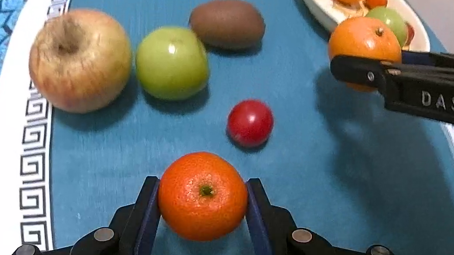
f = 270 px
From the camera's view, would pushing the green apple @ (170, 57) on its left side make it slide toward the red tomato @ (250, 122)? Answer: yes
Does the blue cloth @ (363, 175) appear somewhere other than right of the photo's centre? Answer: no
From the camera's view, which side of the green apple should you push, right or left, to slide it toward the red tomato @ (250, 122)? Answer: left
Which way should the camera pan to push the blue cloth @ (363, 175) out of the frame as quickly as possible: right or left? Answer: left
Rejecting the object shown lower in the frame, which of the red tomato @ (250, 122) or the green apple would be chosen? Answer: the green apple
